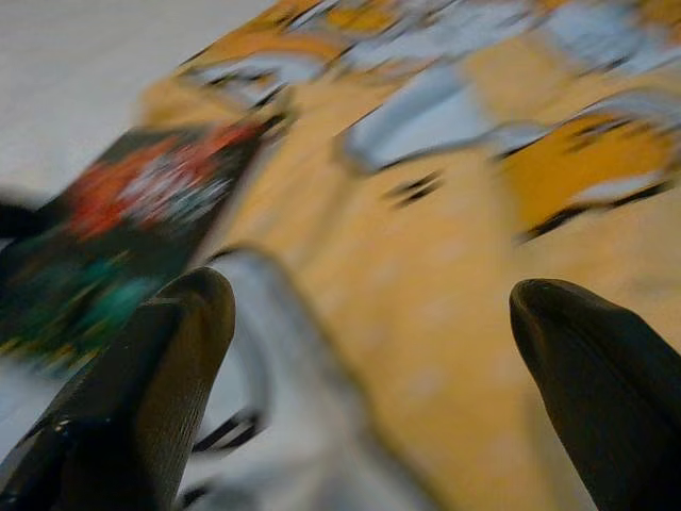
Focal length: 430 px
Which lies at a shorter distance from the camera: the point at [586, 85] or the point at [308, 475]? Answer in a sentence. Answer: That's the point at [308, 475].
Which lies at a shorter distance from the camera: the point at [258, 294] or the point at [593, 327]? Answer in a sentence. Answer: That's the point at [593, 327].
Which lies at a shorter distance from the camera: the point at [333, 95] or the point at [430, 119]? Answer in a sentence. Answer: That's the point at [430, 119].
